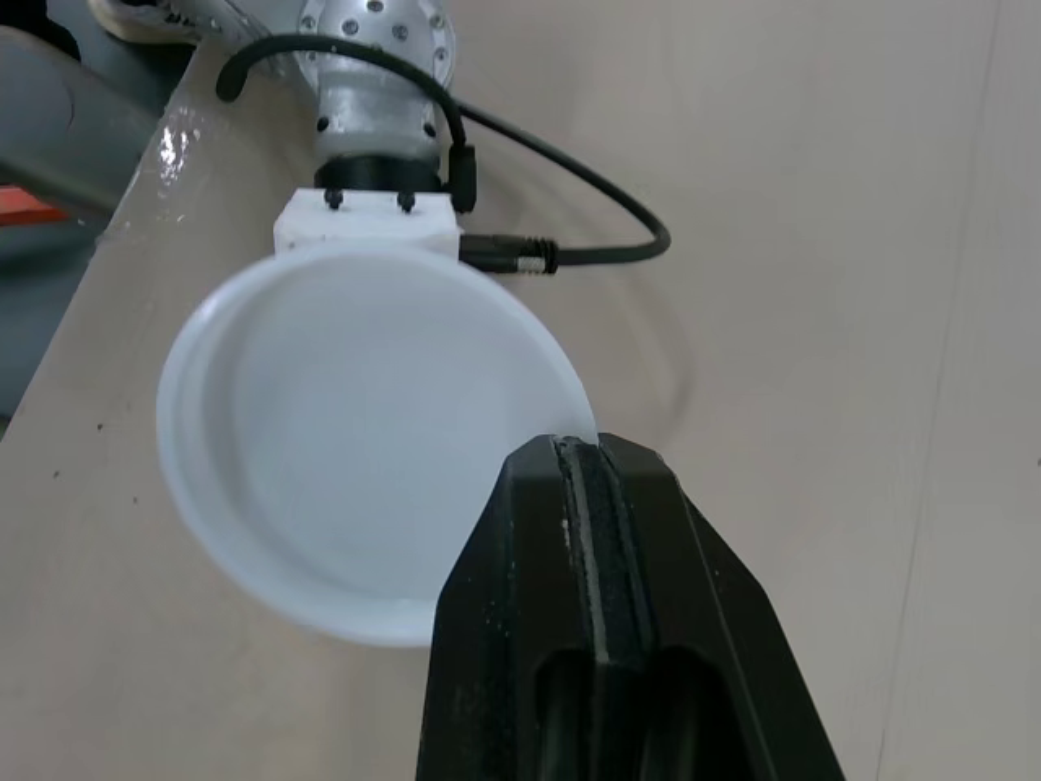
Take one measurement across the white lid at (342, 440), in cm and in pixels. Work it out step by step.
Real span: about 6.1 cm
Endpoints: (231, 578), (478, 273)
Span in the image = sqrt((478 - 231)^2 + (578 - 273)^2) = 392 px
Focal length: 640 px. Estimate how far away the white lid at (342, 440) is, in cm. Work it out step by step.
Depth = focal length * real span / span in the image = 640 * 6.1 / 392 = 10.0 cm
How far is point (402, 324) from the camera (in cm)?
10.2
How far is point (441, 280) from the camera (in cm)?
9.7
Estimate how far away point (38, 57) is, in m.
0.364
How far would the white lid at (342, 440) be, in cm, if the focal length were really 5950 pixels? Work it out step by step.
Depth = focal length * real span / span in the image = 5950 * 6.1 / 392 = 92.6 cm
